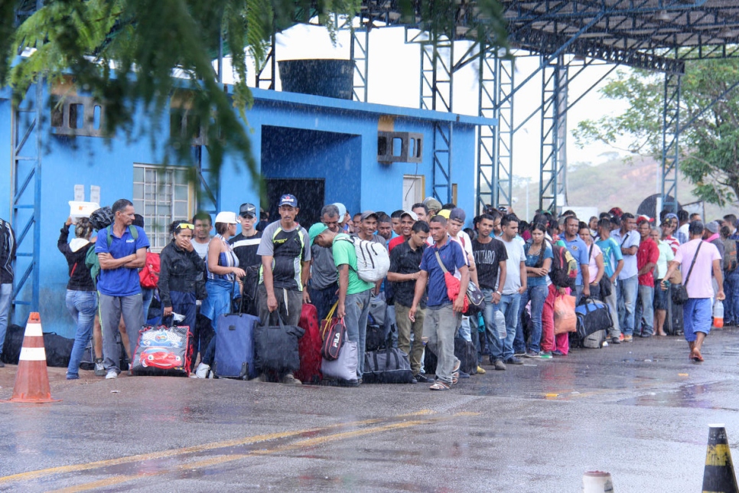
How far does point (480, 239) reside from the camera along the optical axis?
42.4ft

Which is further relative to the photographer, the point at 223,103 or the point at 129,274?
the point at 129,274

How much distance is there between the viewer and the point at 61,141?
9.13 ft

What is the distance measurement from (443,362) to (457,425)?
2.30m

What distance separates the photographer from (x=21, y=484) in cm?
632

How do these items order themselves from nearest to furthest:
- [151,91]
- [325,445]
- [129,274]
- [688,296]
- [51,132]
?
1. [151,91]
2. [51,132]
3. [325,445]
4. [129,274]
5. [688,296]

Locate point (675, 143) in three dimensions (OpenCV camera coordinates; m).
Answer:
(8.95, -3.01, 31.08)

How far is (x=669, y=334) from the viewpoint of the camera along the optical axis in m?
18.4

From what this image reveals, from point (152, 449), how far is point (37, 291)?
6431 millimetres

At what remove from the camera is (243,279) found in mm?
11984

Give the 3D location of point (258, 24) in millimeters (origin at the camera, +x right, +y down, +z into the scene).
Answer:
(-306, -615, 2941)

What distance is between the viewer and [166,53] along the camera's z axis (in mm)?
2443

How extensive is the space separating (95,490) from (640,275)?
12790 millimetres

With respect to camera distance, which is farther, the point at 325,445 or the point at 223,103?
the point at 325,445

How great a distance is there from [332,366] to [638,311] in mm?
8563

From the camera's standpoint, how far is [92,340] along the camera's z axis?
1195 centimetres

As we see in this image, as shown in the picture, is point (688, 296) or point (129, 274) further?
point (688, 296)

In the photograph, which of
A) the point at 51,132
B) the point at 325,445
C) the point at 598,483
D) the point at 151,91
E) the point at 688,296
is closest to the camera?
the point at 151,91

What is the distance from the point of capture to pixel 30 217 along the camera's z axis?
1334 cm

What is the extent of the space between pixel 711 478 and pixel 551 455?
86.4 inches

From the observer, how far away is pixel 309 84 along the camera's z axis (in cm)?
1905

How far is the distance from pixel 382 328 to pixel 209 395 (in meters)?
2.66

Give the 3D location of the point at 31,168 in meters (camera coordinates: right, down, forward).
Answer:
(-4.18, -0.96, 13.16)
